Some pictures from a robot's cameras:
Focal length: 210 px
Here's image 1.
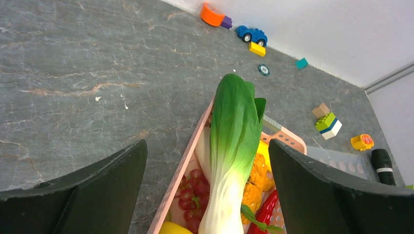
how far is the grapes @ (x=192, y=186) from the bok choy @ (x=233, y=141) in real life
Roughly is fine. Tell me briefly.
That's roughly 0.10 m.
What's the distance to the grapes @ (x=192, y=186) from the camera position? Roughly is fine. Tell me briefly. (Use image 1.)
Approximately 0.33 m.
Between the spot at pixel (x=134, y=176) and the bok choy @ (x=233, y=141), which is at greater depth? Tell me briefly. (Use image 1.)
The bok choy @ (x=233, y=141) sits farther back.
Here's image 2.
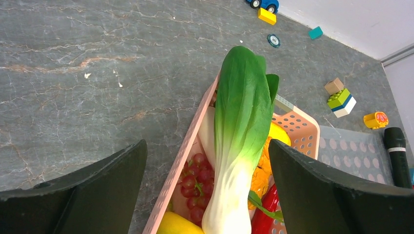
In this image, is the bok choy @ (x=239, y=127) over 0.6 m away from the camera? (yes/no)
no
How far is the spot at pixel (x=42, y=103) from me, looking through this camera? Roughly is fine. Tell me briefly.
0.28 m.
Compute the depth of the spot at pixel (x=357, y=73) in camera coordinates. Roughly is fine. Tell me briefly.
It's roughly 0.67 m from the lens.
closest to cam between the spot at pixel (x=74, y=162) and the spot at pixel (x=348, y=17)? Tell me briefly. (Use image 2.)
That would be the spot at pixel (x=74, y=162).
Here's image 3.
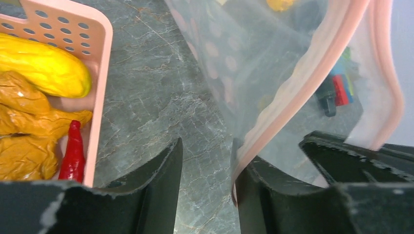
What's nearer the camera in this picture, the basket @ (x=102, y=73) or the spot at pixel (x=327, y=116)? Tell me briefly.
That's the basket @ (x=102, y=73).
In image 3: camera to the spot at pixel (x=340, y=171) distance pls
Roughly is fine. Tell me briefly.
About 0.13 m from the camera.
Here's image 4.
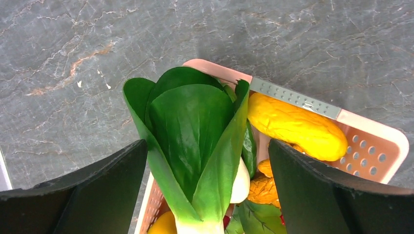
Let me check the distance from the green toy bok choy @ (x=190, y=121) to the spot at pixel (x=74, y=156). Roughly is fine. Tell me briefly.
Somewhere around 0.30 m.
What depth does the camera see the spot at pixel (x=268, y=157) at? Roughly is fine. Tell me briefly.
That's 0.28 m.
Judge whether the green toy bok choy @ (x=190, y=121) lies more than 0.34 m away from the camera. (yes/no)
no
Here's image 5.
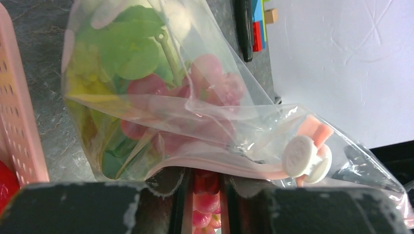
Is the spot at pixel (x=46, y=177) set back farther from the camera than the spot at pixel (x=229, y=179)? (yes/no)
yes
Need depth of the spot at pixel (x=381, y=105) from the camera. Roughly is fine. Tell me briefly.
Around 0.54 m.
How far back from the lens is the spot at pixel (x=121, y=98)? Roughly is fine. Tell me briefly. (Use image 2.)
It's about 0.32 m away.
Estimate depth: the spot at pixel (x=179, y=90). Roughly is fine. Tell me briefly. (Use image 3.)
It's about 0.29 m away.
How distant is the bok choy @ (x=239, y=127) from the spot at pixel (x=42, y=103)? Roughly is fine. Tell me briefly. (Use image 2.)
Around 0.26 m.
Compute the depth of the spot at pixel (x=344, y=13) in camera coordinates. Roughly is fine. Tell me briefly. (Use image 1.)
It's about 0.59 m away.
